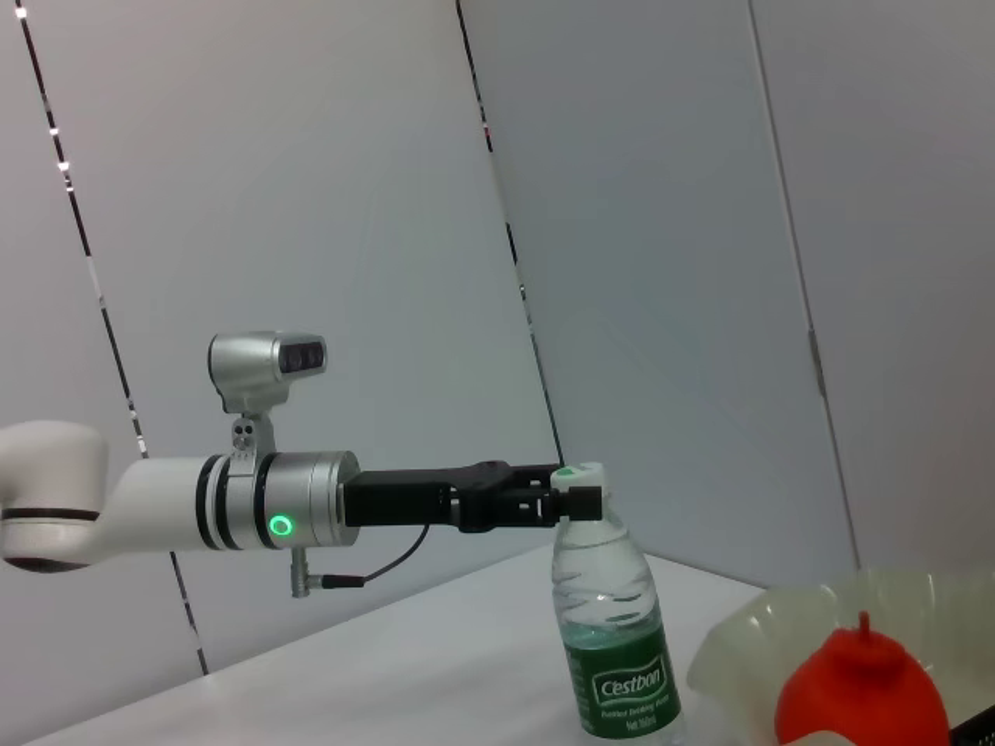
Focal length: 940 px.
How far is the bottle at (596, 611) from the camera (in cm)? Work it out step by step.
Real size ≈ 5.7 cm
Opposite edges: (559, 619), (656, 599)
Apparent size = √((656 - 559)² + (619 - 599)²) = 99 px
Depth = focal length · real size / apparent size = 940 · 5.7 / 99 = 54.1 cm
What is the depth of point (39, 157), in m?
0.822
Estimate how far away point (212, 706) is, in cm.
79.0
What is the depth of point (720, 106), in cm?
67.4
